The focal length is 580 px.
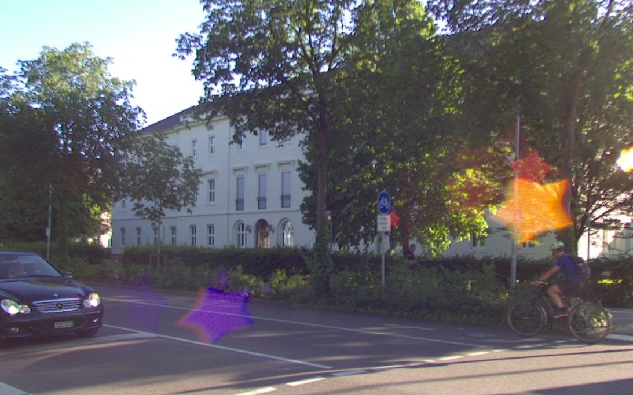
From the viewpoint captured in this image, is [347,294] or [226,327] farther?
[347,294]

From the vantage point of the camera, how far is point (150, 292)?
69.1 ft

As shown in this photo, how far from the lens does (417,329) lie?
11.3 metres

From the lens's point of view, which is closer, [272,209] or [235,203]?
[272,209]

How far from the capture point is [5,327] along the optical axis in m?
7.65

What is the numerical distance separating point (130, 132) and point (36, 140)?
404 centimetres

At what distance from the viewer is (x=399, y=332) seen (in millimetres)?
10809

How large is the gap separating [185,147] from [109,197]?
2809 centimetres

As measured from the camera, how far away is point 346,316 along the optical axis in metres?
14.0

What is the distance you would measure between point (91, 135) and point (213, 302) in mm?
15661

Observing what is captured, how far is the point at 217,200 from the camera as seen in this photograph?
51.8 m

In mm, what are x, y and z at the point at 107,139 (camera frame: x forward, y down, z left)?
(26283, -2580, 9528)

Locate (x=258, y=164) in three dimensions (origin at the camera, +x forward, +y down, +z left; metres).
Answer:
(48.68, -2.65, 4.89)

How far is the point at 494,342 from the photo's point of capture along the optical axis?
31.7ft

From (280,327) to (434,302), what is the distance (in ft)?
14.8

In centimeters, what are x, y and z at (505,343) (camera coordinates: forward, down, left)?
(954, 236, -314)

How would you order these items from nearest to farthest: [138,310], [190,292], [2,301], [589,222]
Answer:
[2,301]
[138,310]
[190,292]
[589,222]

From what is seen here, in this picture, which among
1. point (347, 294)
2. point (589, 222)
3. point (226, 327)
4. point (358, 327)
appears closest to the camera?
point (226, 327)

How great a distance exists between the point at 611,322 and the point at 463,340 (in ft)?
8.94

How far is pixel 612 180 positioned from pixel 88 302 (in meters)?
15.7

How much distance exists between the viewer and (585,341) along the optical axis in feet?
32.7

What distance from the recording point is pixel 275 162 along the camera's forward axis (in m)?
47.0

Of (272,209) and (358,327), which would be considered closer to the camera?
(358,327)
